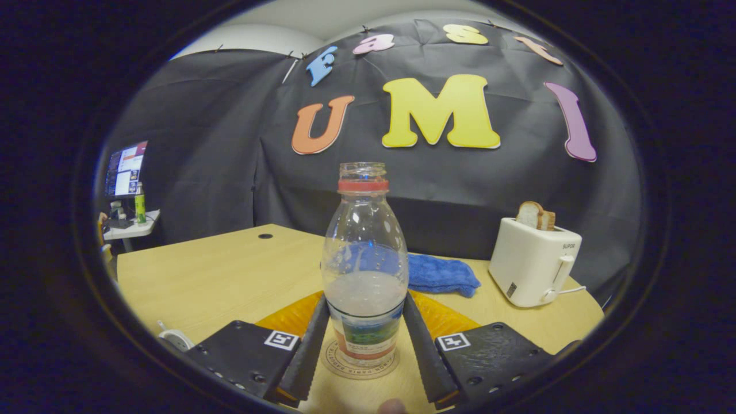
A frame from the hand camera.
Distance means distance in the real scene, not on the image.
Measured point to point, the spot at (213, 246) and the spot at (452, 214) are 67.3 centimeters apart.
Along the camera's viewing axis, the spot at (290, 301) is 23.7 centimeters out.
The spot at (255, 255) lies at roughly 39.4 centimeters from the camera.
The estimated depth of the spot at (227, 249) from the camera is 39.4 centimeters.
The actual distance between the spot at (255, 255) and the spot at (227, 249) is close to 10.3 centimeters.
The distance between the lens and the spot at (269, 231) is 61.8 centimeters.
